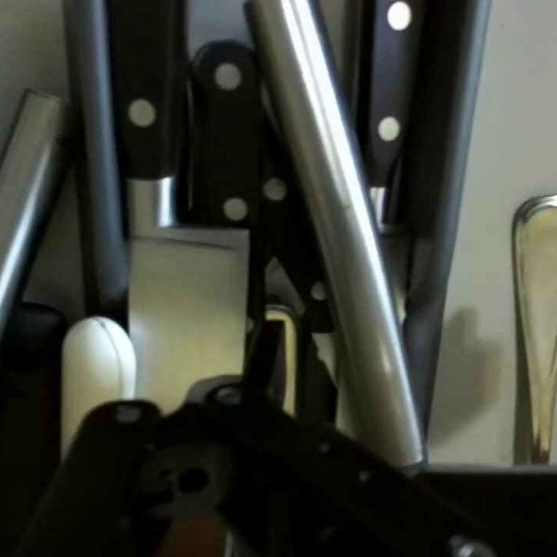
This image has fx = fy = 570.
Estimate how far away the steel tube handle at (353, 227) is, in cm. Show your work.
Physical size ≈ 2.0 cm
Edges: (315, 237), (375, 222)
Apparent size = √((375 - 315)² + (237 - 222)²) = 62 px
Distance = focal length × physical size / apparent size = 570 × 2.0 / 62 = 18.4 cm
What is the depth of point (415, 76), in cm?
18.9
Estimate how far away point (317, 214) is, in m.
0.180
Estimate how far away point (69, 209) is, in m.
0.188
